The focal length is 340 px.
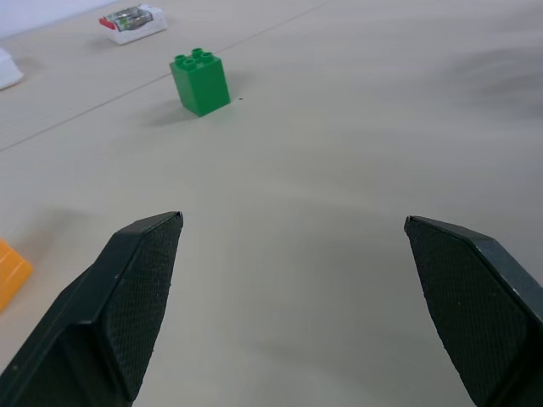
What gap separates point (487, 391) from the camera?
65mm

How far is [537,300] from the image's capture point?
59 millimetres

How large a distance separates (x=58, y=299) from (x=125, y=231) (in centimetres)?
2.0

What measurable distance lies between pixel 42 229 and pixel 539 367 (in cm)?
23.3

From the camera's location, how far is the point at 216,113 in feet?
0.923

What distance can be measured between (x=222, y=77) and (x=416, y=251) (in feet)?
0.768

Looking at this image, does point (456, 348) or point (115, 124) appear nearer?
point (456, 348)

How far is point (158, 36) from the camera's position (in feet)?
1.571

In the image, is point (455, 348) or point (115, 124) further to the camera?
point (115, 124)

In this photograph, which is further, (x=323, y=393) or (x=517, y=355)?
(x=323, y=393)

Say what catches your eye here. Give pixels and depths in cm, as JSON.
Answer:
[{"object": "green cube", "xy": [199, 80], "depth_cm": 26.9}]

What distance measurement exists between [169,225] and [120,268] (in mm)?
28

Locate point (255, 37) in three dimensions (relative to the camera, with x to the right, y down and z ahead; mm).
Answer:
(-18, -214, 419)

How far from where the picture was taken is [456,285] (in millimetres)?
75

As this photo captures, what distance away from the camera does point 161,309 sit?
83mm

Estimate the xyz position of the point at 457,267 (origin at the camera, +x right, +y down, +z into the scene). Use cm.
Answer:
(4.3, 1.4, 7.5)

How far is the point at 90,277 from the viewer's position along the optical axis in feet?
0.207

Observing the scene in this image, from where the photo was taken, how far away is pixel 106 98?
0.342 m
